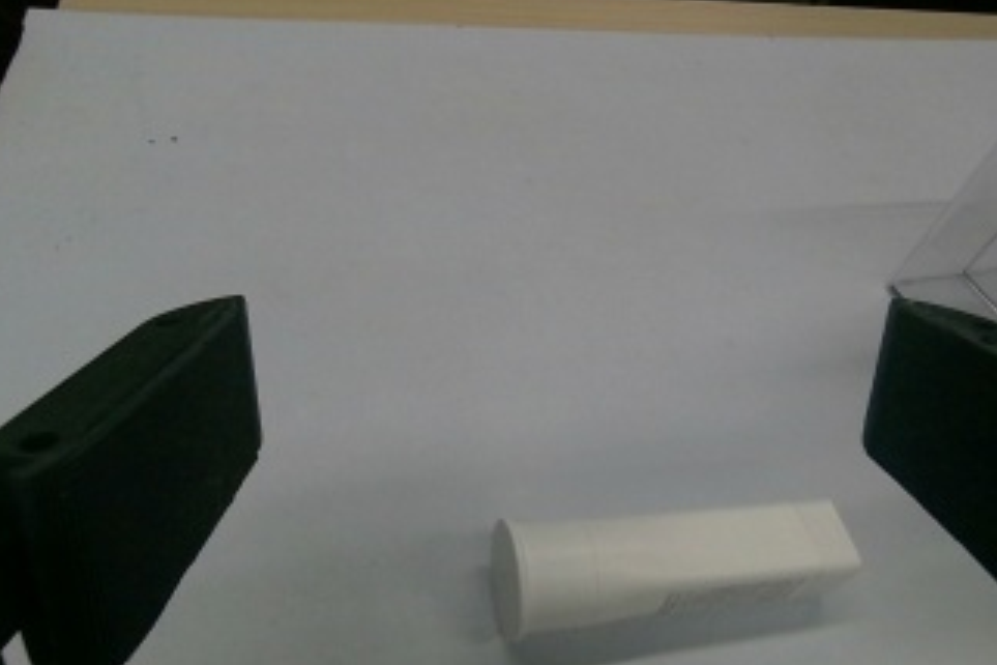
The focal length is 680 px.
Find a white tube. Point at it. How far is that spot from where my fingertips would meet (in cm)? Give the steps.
Where the fingertips would meet: at (579, 332), depth ≈ 11.2 cm
White tube: at (607, 570), depth ≈ 15.2 cm
Ahead = object depth - fingertip depth = 15.2 - 11.2 = 4.0 cm
Right of the fingertips ≈ 1.0 cm
Down from the fingertips ≈ 5.5 cm
Distance = √(ahead² + right² + down²) = √(4.0² + 1.0² + 5.5²) = 6.9 cm
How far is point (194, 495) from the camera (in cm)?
7.9
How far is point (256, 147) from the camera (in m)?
0.270
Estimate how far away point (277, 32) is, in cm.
33.2
